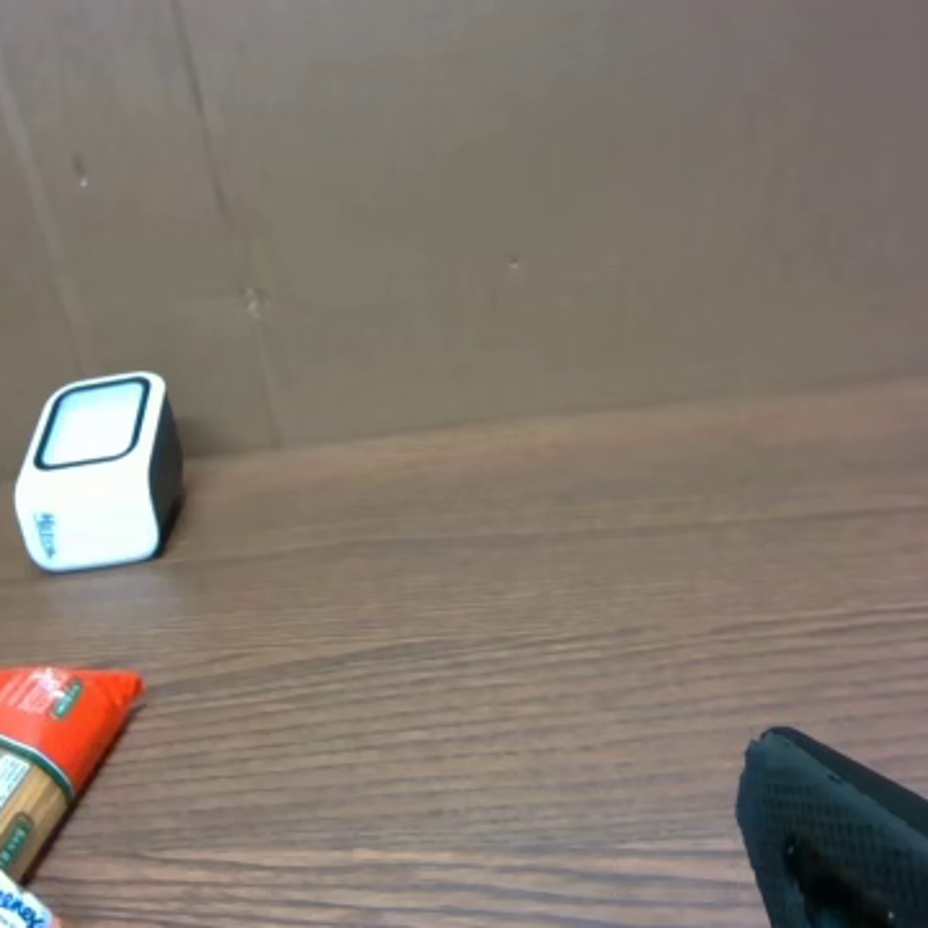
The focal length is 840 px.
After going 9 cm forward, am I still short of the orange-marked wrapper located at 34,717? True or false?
true
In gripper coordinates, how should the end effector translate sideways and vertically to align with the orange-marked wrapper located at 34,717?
left 135 mm, then down 177 mm
